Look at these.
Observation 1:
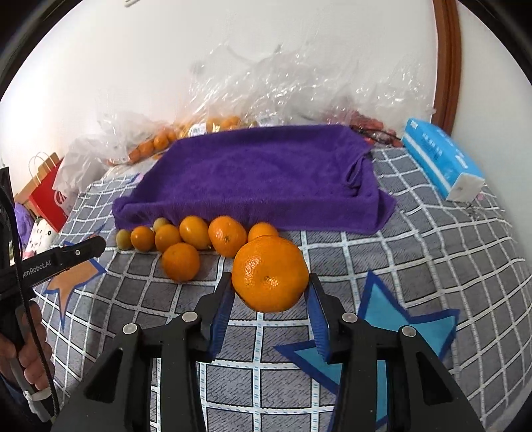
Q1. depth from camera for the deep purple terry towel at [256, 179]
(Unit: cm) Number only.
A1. 28.5

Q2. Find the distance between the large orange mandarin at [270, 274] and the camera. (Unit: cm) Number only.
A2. 9.8

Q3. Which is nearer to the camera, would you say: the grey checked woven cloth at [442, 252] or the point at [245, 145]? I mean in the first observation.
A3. grey checked woven cloth at [442, 252]

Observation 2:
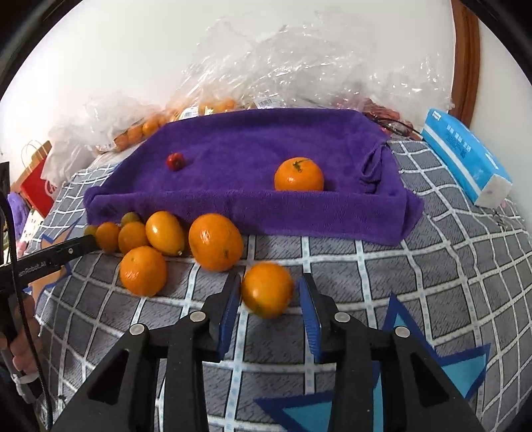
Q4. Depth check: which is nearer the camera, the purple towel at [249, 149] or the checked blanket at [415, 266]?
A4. checked blanket

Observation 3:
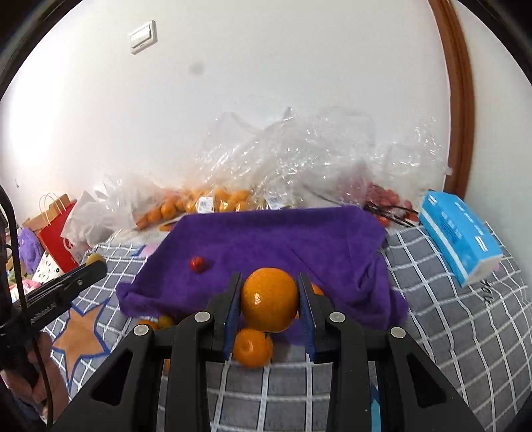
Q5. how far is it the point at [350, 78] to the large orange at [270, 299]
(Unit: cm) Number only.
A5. 46.7

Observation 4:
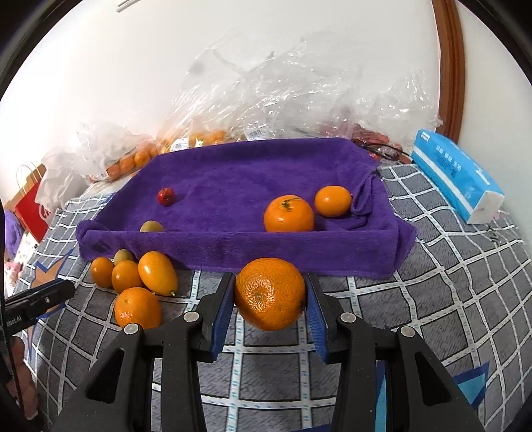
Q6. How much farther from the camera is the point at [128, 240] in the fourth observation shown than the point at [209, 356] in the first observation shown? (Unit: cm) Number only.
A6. 10.0

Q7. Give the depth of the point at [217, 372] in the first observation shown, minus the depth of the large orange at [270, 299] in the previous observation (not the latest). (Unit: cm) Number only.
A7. 2.9

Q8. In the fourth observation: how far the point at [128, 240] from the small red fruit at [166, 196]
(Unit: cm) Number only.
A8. 9.0

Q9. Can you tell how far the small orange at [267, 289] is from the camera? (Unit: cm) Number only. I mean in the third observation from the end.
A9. 10.8

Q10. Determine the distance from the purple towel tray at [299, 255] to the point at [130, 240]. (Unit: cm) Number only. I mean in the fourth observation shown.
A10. 15.5

